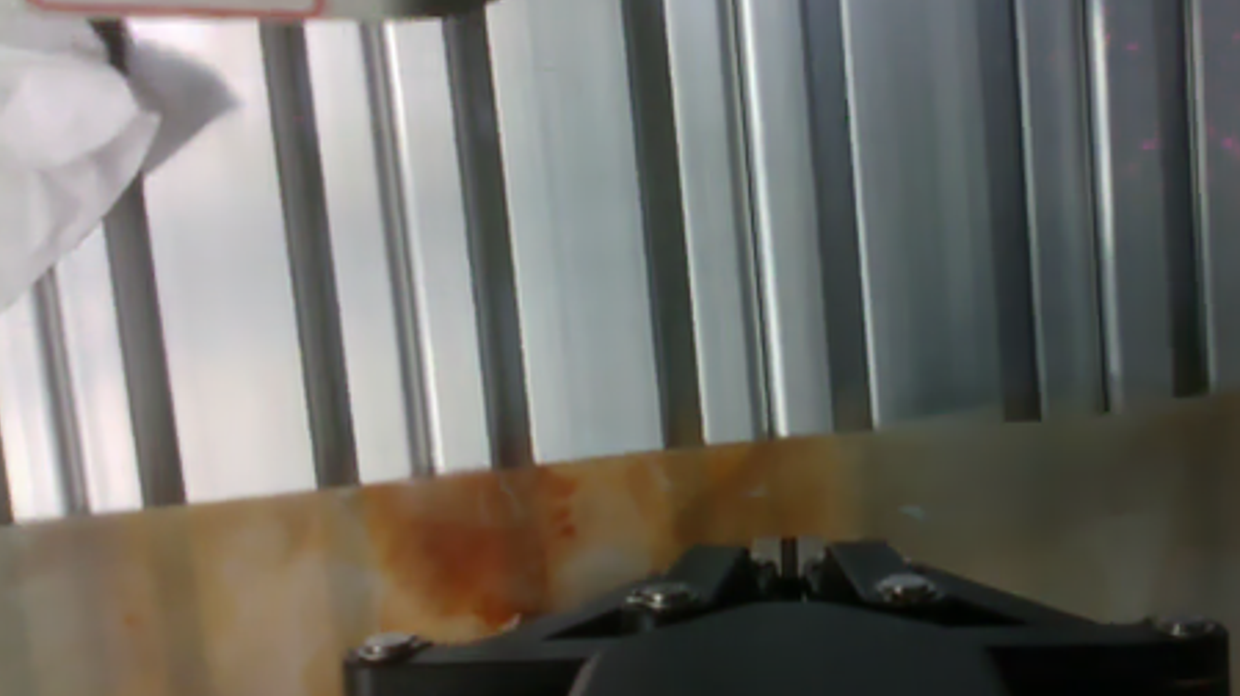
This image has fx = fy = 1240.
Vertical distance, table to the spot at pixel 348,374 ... 0.00 metres
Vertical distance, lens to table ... 0.29 metres
